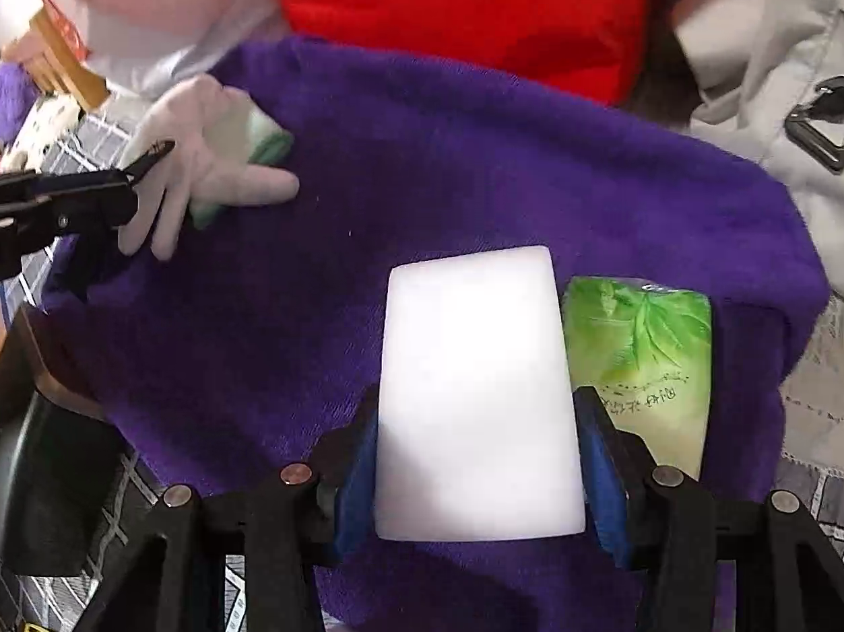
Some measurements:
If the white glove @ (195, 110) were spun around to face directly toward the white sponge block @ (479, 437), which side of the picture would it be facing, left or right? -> right
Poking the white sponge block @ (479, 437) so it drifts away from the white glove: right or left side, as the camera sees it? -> left
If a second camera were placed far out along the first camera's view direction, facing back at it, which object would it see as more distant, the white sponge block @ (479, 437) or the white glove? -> the white sponge block
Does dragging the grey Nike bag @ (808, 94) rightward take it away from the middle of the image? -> yes
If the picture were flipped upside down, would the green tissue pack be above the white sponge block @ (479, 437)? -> no
